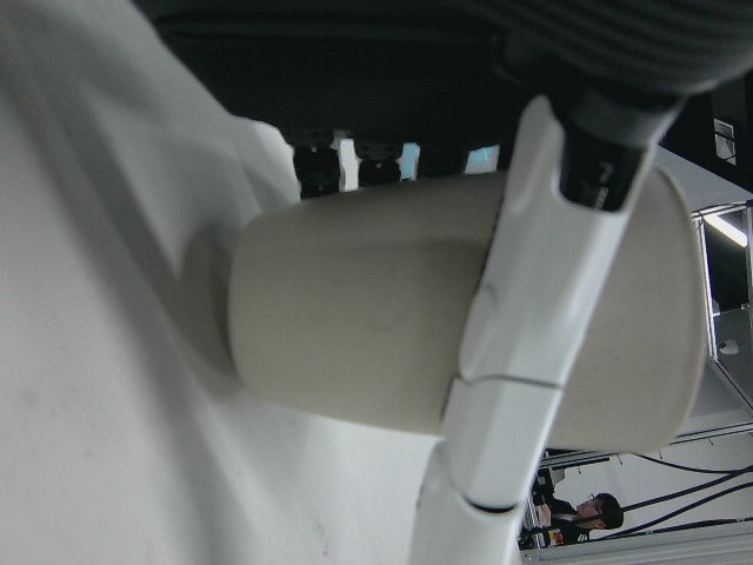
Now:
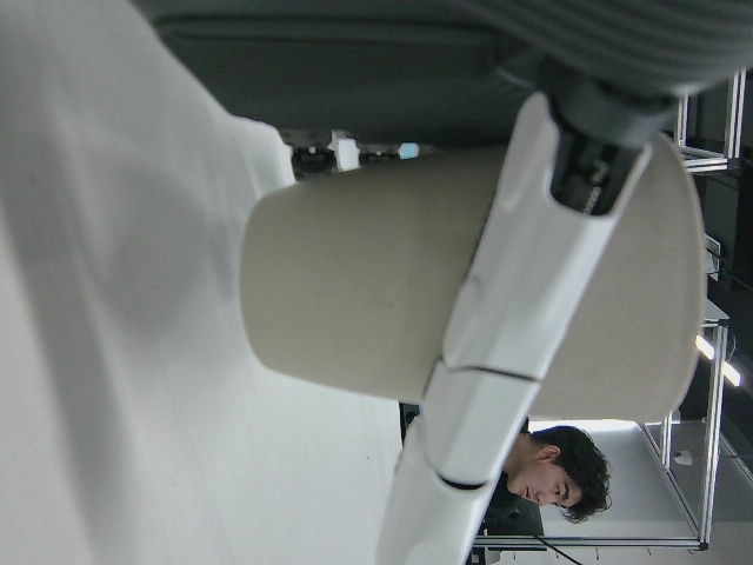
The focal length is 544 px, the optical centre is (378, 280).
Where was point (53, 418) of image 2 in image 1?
[183, 368]
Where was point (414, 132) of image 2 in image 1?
on the gripper
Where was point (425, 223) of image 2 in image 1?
moved
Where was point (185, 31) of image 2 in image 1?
on the gripper
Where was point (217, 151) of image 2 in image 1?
hidden
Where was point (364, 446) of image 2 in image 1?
hidden
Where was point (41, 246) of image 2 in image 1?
[133, 205]
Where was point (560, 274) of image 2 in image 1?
moved
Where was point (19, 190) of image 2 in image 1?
[101, 151]
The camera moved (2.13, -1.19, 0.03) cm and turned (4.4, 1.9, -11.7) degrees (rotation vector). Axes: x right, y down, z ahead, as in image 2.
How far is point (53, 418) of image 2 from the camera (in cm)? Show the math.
Match in image 1: (183, 368)
Lens distortion: small
With the camera's turn undone = (183, 368) rotated by (-4.4, -1.9, 11.7) degrees = (141, 368)
Parallax in x = 141 − 53 = 88 px
Pixels from centre = 141 − 378 = -237 px
Depth = (focal length × move right − pixels from centre × move ahead) / parallax = (544 × 2.13 − (-237) × 0.03) / 88 = (1158.72 − (-7.11)) / 88 = 1165.83 / 88 = 13.2 cm
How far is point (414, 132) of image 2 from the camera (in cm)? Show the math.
Match in image 1: it moves with the camera, so can't triangulate
Depth by eye ≈ 10.5 cm
